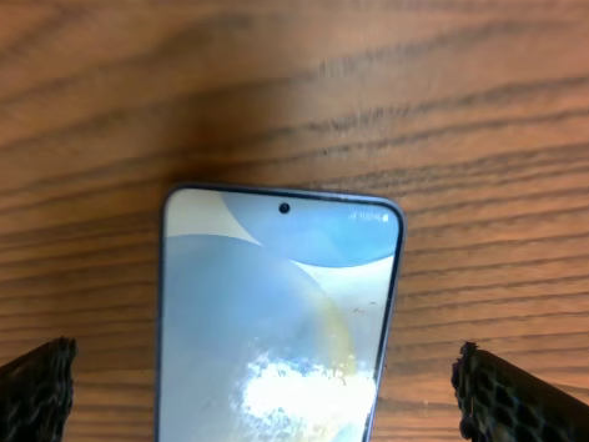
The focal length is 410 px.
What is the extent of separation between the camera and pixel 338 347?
0.443 feet

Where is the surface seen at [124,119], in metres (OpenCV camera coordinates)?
(-0.052, -0.031, 0.122)

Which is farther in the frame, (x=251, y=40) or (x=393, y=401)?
(x=393, y=401)

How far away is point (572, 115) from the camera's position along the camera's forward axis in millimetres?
132

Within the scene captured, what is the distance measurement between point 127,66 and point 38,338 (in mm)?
98

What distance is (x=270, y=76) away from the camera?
122 mm

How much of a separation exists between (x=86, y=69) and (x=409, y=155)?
0.103 metres

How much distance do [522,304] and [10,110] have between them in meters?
0.180

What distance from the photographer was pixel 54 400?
3.34 inches

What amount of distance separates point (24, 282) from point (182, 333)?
2.23 inches

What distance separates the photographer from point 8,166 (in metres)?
0.122

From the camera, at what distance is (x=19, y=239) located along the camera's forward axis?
12.7 centimetres

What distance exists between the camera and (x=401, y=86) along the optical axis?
0.126 meters

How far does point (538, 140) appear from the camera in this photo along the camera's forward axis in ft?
0.437

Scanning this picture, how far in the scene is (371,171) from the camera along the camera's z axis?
13.1 cm

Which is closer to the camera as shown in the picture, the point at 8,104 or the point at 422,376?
the point at 8,104

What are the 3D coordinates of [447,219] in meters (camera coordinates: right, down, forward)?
(0.050, -0.001, 0.137)

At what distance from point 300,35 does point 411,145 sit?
0.048 metres

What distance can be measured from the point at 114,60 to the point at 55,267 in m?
0.070

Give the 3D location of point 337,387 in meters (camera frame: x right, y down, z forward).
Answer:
(0.014, 0.057, 0.138)

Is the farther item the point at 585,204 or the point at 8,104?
the point at 585,204
